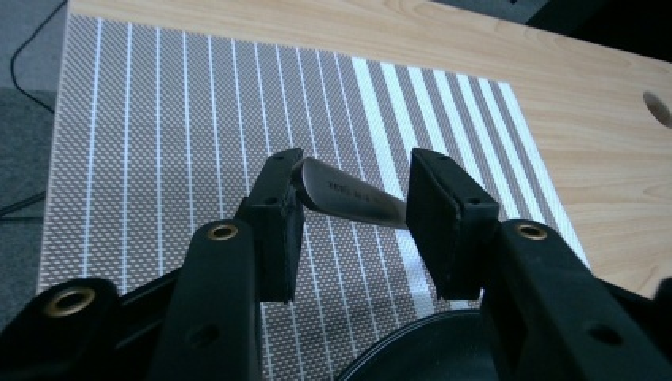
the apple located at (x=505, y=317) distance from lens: No apple visible
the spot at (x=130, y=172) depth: 15 centimeters
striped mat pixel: (x=159, y=119)
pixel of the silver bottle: Not in the image
